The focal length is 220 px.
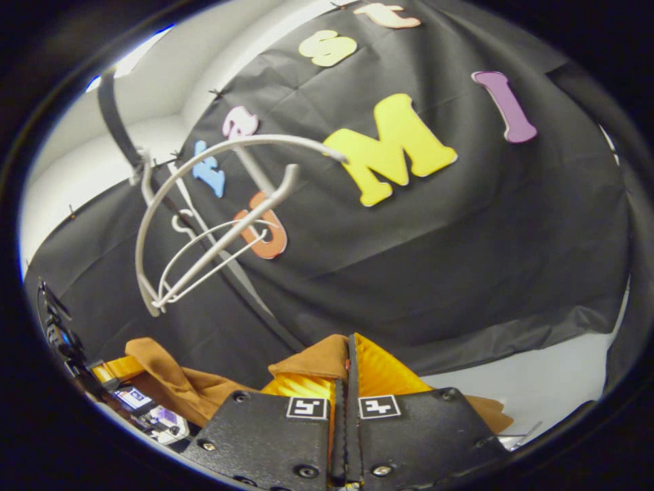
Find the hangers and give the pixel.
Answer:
[212, 219]

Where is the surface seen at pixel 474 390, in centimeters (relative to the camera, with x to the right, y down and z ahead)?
(75.1, 86.3, 68.6)

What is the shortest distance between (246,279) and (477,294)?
3.715 feet

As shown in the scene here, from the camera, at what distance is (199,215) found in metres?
1.12

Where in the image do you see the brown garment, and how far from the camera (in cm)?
[308,360], 9.2 cm

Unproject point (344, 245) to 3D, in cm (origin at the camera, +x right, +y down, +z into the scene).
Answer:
(6.3, -0.1, 78.5)

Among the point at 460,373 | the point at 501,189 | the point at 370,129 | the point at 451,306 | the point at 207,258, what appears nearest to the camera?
the point at 207,258

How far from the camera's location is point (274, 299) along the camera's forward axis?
1.11 meters

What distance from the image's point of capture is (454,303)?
70.8 centimetres

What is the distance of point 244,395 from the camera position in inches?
2.20

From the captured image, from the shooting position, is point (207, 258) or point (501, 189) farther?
point (501, 189)

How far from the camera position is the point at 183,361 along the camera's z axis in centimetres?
92.9

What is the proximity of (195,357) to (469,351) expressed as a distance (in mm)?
1559

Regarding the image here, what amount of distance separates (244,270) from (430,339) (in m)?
1.05

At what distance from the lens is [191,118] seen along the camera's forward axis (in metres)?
0.84

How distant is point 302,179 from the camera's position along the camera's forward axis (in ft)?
2.47

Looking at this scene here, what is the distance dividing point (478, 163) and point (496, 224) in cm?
21.9

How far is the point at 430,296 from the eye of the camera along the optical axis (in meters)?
0.73

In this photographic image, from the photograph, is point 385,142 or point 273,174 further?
point 273,174
